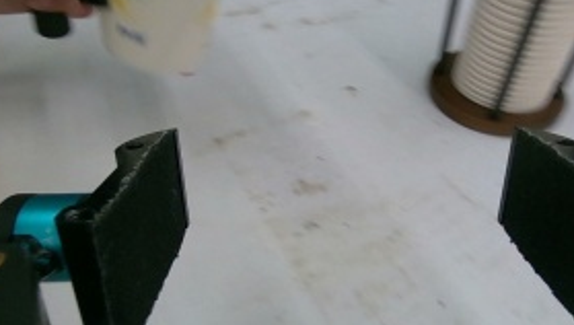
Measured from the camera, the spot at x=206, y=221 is 0.264 m away.
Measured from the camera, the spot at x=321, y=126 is 0.328 m away.
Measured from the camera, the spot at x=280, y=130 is 0.324 m away.
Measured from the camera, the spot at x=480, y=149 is 0.309 m away.
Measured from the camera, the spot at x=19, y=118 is 0.336 m away.
